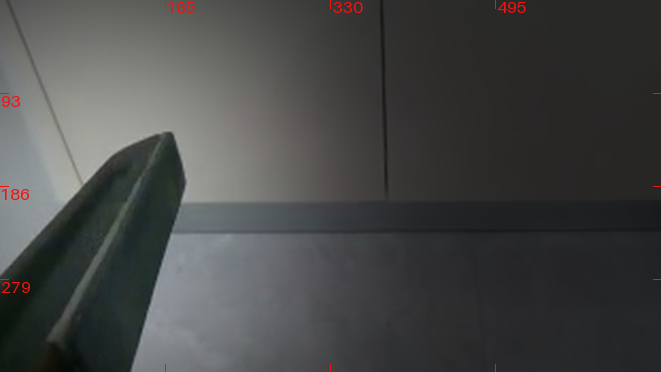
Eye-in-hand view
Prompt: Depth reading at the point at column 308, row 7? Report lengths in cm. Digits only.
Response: 76.2

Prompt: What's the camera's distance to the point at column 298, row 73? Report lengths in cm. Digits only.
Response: 82.0

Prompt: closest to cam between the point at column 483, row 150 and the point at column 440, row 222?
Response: point at column 483, row 150

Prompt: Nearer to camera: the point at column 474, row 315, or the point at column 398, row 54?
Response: point at column 398, row 54

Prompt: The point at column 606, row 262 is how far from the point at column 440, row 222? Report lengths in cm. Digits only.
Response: 25.2

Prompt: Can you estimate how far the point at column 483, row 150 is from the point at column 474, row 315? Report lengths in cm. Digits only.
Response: 22.8

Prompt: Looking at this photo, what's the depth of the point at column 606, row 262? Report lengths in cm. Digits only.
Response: 97.8

